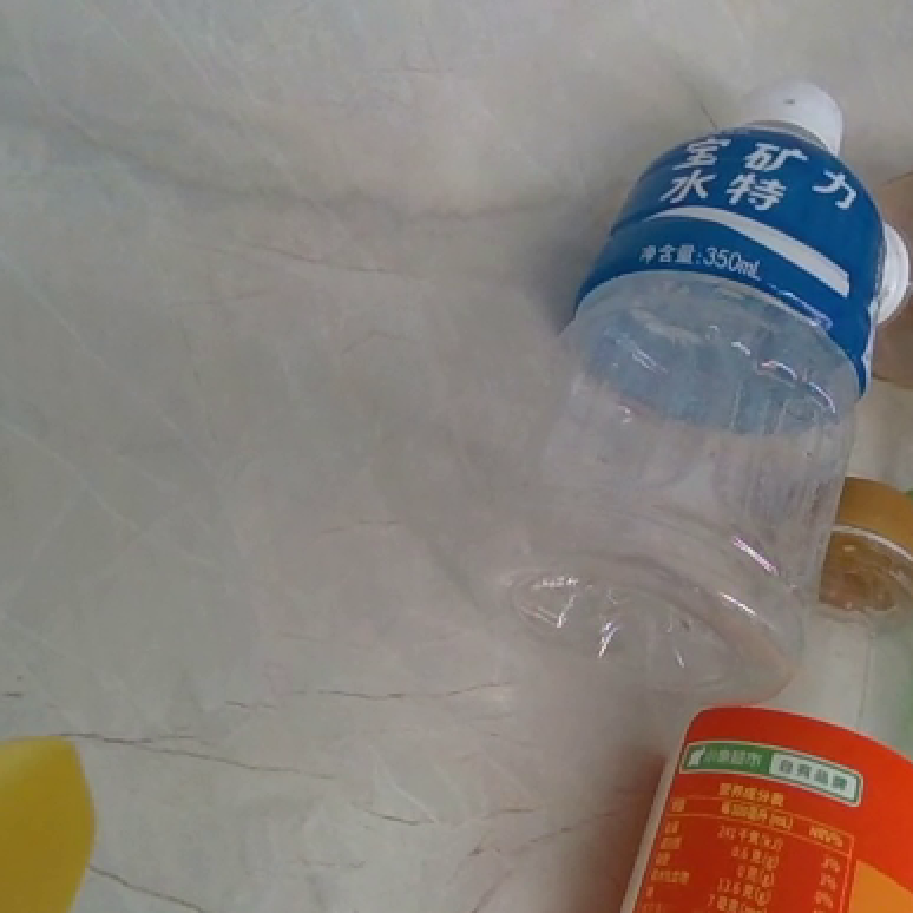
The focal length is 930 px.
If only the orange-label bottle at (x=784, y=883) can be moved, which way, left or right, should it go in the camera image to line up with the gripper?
left
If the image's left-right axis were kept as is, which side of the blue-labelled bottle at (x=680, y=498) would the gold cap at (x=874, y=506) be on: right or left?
right
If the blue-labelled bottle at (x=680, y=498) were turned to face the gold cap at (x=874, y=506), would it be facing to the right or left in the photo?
right
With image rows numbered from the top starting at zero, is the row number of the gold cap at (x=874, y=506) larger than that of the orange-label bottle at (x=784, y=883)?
no
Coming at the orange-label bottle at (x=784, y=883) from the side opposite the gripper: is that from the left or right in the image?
right
